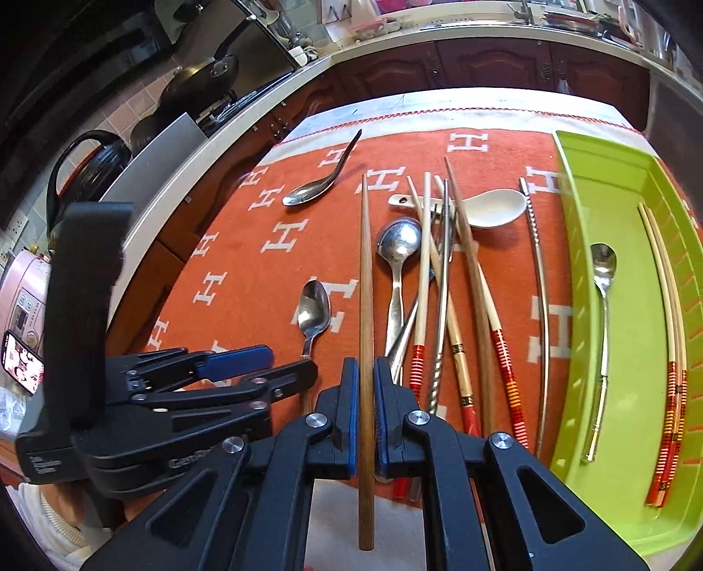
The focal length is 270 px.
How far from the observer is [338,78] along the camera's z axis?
0.703 meters

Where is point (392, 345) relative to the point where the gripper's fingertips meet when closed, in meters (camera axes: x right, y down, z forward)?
(0.017, -0.009, 0.035)

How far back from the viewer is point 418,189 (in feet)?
0.780

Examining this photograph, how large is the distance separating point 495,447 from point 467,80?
962mm

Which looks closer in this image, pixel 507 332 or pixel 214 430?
pixel 214 430

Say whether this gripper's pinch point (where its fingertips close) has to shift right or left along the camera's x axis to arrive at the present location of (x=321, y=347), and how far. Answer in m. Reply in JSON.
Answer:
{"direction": "left", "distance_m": 0.031}

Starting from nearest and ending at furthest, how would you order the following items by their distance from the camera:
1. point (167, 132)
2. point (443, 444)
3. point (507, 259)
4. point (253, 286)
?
point (443, 444) → point (507, 259) → point (253, 286) → point (167, 132)

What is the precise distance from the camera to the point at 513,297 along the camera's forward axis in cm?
15.6

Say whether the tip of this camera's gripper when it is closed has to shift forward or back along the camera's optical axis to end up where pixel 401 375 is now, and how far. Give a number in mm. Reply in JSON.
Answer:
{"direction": "forward", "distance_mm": 25}

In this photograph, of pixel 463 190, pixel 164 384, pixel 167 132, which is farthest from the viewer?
pixel 167 132

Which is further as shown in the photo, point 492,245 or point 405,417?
point 492,245

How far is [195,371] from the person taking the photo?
0.148 meters

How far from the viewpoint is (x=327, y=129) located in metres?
0.403

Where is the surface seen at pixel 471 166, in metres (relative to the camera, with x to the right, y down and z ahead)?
(0.109, -0.135, 0.231)

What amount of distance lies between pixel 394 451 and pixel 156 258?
18.77 inches

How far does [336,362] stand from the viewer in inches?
7.11

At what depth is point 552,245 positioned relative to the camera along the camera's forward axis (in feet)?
0.527

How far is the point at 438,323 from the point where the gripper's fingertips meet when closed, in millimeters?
55

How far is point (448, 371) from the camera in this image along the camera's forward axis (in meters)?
0.150

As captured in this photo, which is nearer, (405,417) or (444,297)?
(405,417)

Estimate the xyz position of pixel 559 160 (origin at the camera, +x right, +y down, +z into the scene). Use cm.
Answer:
(16.0, -11.5, 15.4)

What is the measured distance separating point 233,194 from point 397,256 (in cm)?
36.4

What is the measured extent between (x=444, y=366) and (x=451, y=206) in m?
0.120

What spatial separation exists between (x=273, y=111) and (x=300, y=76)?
0.170 metres

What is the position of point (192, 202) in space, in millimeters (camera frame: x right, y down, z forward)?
(-313, -182, 401)

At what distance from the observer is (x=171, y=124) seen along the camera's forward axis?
341 mm
